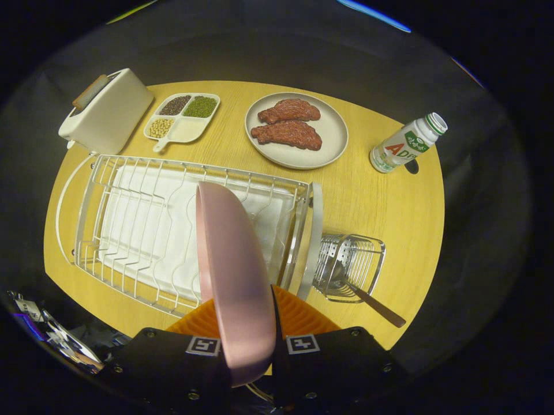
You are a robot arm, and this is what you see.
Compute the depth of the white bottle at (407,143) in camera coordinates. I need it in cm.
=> 23.5 centimetres.
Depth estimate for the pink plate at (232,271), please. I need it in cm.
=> 7.6 centimetres.
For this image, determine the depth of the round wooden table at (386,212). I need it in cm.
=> 34.2 centimetres.
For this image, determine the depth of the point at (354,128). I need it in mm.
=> 381 millimetres.
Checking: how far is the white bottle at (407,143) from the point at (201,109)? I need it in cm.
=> 41.2 centimetres.
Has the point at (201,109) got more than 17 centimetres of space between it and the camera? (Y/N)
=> Y.
